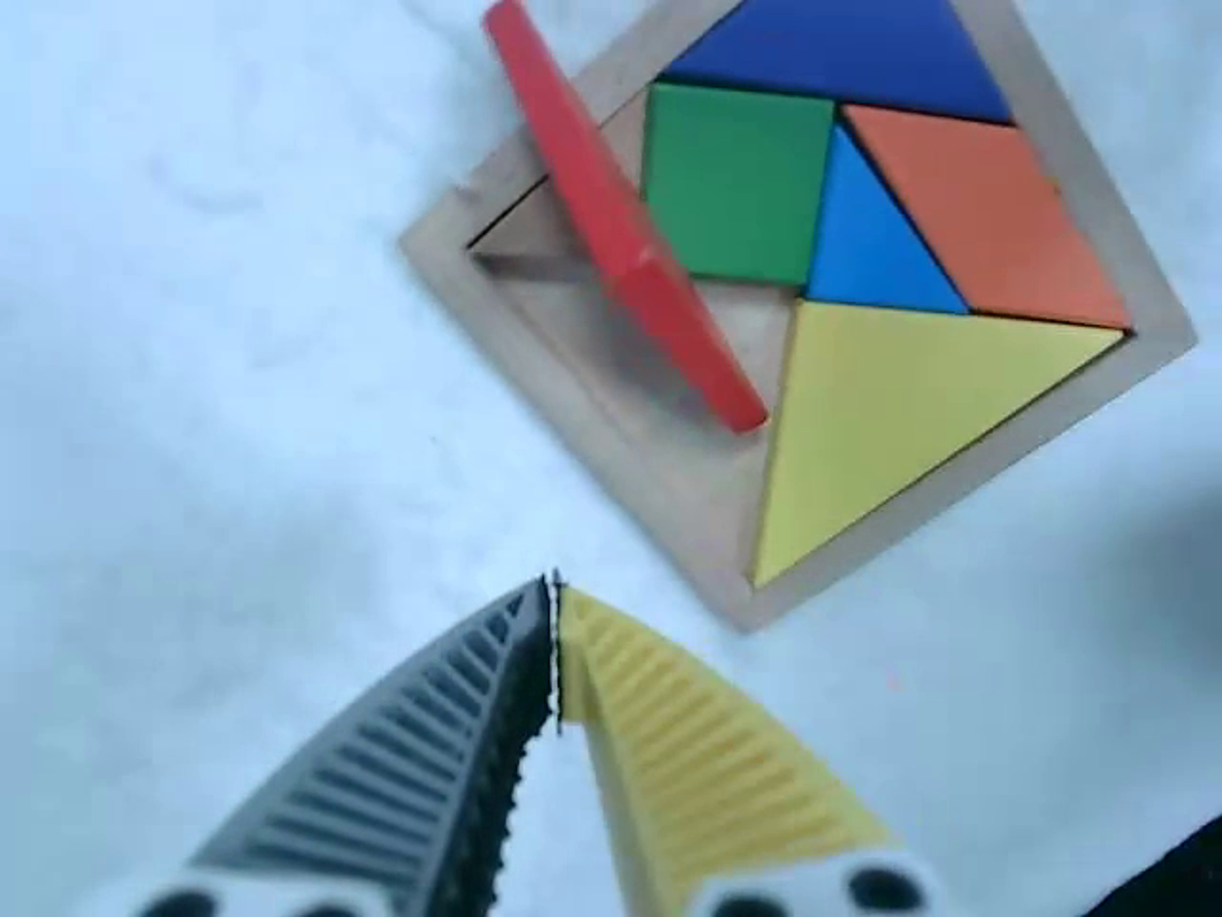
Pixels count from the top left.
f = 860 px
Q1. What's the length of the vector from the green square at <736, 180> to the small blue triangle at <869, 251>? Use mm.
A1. 32 millimetres

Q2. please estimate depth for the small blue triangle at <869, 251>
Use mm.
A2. 178 millimetres

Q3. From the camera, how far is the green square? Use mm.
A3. 172 millimetres

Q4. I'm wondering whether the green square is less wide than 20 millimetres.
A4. no

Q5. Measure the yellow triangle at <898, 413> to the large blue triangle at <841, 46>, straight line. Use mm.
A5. 77 millimetres

